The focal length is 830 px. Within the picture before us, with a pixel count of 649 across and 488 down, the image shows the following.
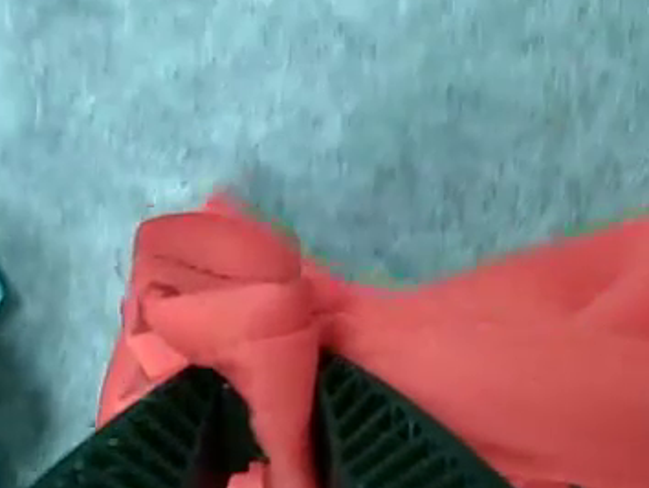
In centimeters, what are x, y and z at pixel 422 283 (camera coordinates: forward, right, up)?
(19.3, 2.3, -0.9)

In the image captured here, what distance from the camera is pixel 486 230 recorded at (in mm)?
191

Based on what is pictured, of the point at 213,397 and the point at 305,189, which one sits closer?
the point at 213,397

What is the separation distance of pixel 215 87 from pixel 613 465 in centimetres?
11.1

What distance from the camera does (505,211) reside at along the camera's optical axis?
19.1 cm

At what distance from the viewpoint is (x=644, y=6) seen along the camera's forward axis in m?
0.18

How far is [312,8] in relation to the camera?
0.18 meters

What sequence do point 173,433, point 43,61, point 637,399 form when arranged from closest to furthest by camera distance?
1. point 173,433
2. point 637,399
3. point 43,61

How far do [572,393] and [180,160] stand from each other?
0.10m

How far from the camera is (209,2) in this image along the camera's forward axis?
0.594 feet

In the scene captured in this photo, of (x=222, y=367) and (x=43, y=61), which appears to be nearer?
(x=222, y=367)

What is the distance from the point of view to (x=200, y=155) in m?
0.19

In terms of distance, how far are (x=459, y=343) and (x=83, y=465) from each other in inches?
2.37

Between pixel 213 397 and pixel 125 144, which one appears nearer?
pixel 213 397

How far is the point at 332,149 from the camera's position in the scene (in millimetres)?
188

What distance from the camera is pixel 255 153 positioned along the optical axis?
18.7 cm

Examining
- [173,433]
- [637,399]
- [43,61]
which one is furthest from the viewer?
[43,61]

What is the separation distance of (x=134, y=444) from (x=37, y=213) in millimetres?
98

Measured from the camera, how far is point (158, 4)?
0.18 m

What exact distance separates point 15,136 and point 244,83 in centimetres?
5.2

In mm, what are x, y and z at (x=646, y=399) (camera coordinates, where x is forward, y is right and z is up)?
(131, 50, -24)

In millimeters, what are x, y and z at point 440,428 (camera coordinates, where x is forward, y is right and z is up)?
(108, 15, -24)
